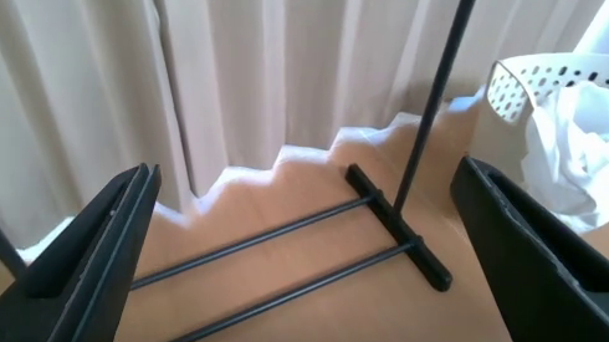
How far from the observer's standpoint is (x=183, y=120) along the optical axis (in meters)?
0.866

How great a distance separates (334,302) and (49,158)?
0.687 m

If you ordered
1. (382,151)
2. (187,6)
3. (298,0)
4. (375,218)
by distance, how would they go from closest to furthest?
(187,6) → (298,0) → (375,218) → (382,151)

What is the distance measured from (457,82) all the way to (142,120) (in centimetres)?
99.7

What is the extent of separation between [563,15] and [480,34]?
0.362m

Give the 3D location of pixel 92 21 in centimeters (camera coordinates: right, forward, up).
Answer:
(-37.8, 71.2, 26.6)

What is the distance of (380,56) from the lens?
1132 millimetres

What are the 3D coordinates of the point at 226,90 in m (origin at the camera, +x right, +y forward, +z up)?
(-0.184, 0.955, 0.189)

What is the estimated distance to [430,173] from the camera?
122.3 cm

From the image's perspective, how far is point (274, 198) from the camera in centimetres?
111.6

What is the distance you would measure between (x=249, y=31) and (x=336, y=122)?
1.305ft

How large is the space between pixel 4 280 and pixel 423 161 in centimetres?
114.8

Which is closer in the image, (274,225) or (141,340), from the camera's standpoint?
(141,340)

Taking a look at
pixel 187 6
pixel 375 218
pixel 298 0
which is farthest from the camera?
pixel 375 218

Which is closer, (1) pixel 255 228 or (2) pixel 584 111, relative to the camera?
(2) pixel 584 111

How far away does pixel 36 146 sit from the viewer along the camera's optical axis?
79.7cm

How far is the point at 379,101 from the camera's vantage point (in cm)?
123.5

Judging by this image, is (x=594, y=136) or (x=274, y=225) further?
(x=274, y=225)

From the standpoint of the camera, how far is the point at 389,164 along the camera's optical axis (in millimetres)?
1242

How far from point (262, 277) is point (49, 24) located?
651 mm

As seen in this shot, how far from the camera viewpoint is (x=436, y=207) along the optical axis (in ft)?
3.682

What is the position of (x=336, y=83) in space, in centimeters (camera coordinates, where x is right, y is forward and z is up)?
(7.8, 106.3, 22.1)

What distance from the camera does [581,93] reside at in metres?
0.838
